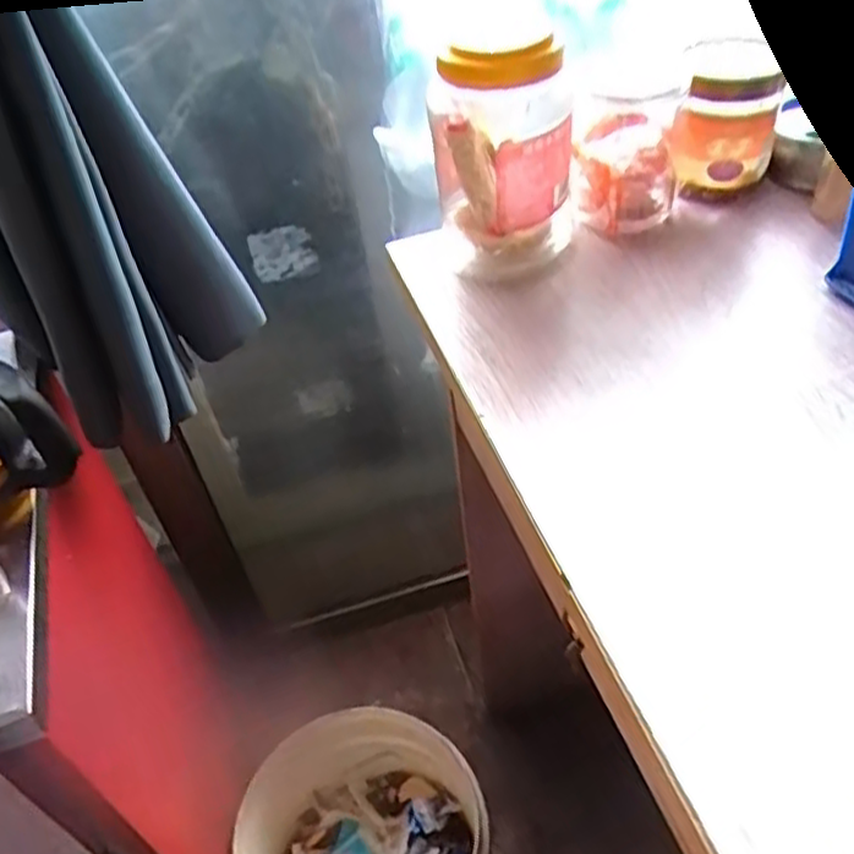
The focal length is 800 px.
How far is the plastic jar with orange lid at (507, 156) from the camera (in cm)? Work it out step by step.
Edges: (494, 40), (524, 276)
True size ~ 17.5 cm
Size in the image = sqrt((524 - 494)**2 + (276 - 40)**2) = 238 px
Depth = focal length * true size / size in the image = 800 * 17.5 / 238 = 58.8 cm
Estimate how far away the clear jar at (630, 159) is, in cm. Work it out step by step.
Edges: (623, 100), (623, 235)
True size ~ 10.7 cm
Size in the image = 235 - 100 = 135 px
Depth = focal length * true size / size in the image = 800 * 10.7 / 135 = 63.4 cm
